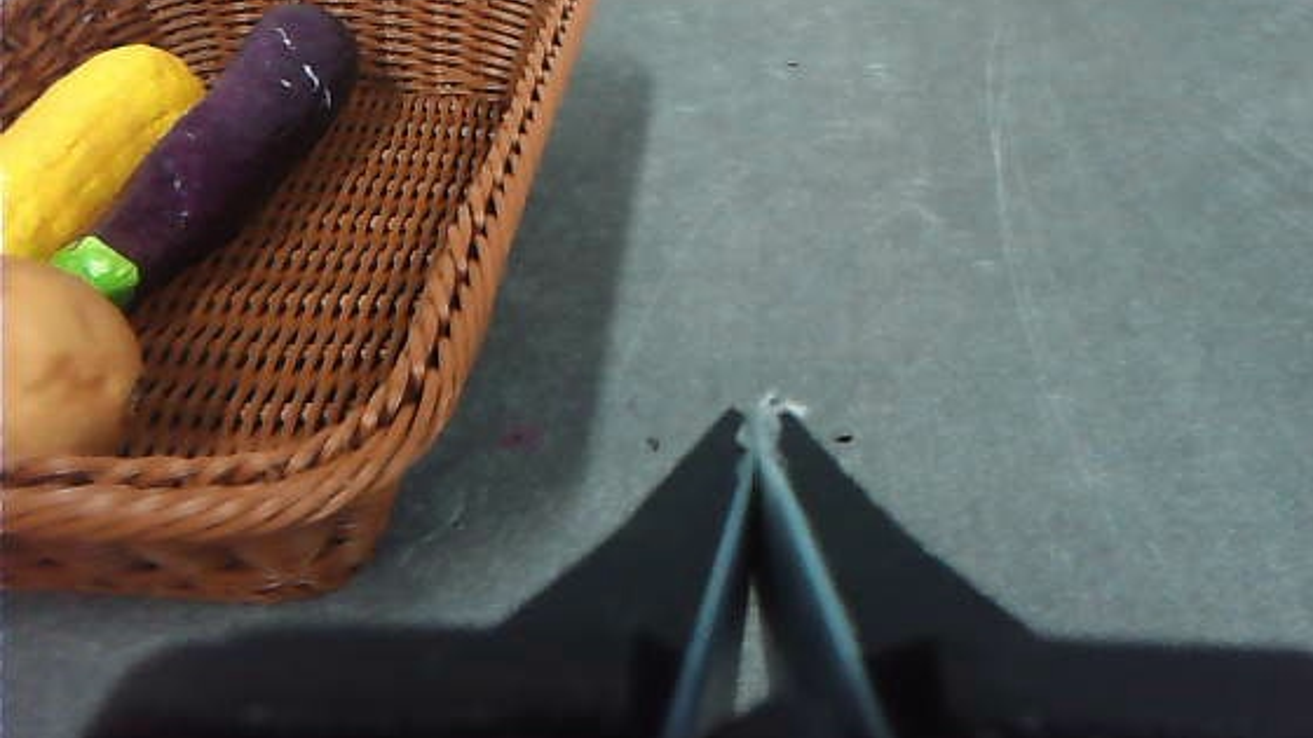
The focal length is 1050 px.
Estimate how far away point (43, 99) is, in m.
0.316
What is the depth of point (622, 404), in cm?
30.1
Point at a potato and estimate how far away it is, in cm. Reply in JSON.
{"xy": [71, 369], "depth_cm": 22.5}
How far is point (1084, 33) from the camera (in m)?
0.536
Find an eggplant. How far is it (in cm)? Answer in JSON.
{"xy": [230, 148], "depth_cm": 31.7}
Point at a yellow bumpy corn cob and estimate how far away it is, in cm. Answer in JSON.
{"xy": [71, 153], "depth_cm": 29.9}
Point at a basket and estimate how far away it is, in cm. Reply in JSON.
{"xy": [310, 352], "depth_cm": 30.2}
